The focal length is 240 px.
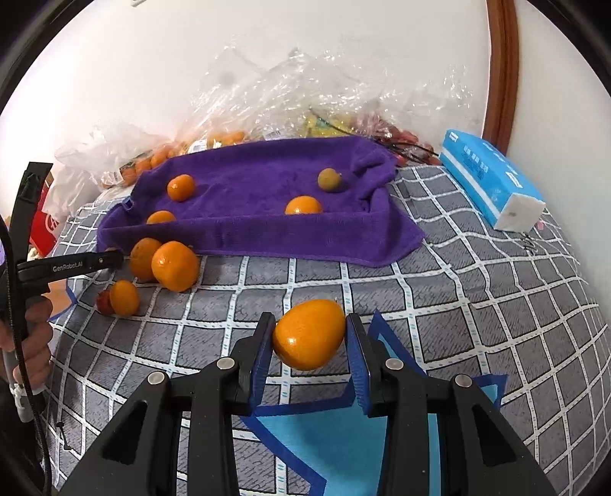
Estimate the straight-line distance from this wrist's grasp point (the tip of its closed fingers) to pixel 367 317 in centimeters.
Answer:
4.4

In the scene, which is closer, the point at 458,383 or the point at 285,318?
the point at 458,383

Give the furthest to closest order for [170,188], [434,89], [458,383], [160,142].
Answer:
1. [160,142]
2. [434,89]
3. [170,188]
4. [458,383]

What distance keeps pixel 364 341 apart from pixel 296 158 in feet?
0.996

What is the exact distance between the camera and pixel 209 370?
71 mm

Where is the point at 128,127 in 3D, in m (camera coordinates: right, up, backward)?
(-0.365, 0.267, -0.310)

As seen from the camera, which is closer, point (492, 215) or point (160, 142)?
point (492, 215)

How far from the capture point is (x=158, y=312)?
6.61 inches

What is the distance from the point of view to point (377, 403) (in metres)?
0.063

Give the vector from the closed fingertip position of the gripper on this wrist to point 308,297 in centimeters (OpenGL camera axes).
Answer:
(-0.2, 0.9, -3.7)

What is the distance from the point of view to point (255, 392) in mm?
70

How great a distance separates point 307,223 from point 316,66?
288mm

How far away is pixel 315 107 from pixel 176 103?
33.2cm

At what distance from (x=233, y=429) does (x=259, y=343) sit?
66mm

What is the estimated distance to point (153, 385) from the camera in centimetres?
5.8

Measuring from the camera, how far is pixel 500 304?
0.141m

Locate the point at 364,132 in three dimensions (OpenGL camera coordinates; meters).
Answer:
(0.085, 0.200, -0.325)

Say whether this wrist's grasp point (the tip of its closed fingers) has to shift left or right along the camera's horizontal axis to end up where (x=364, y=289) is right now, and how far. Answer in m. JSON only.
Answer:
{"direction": "right", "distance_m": 0.038}

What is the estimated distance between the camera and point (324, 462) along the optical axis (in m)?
0.089

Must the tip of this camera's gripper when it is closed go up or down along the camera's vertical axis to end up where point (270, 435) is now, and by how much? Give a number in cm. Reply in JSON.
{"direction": "down", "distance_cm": 5.8}

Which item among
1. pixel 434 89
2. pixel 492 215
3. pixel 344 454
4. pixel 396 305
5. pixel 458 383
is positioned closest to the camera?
pixel 458 383

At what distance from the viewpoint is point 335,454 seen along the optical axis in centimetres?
9.2

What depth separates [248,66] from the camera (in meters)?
0.306

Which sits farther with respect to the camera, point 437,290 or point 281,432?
point 437,290

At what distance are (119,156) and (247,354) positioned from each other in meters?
0.471

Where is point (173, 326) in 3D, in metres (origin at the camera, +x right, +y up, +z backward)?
(-0.108, -0.052, -0.157)

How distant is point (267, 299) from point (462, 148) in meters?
0.296
